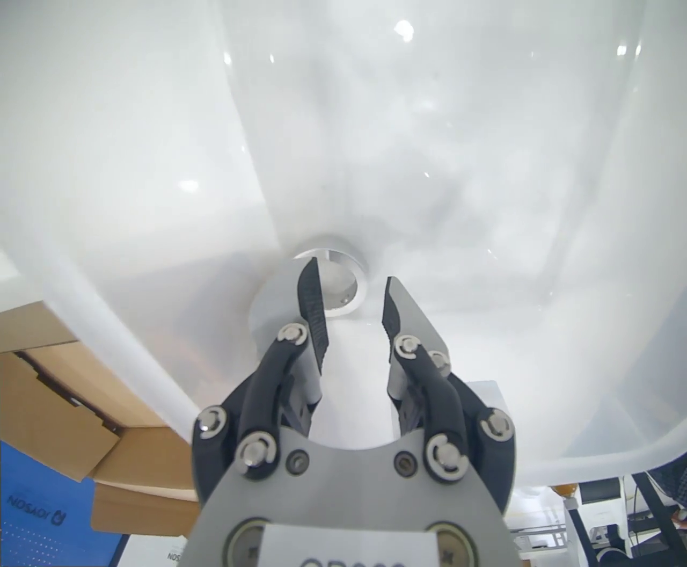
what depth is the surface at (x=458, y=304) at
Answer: 17.3 centimetres
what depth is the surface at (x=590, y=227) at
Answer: 13.8 centimetres
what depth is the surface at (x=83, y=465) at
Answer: 26.9 centimetres
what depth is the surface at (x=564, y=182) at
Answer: 12.5 centimetres
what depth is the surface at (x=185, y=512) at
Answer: 37.8 centimetres
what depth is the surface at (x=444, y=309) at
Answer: 17.5 centimetres
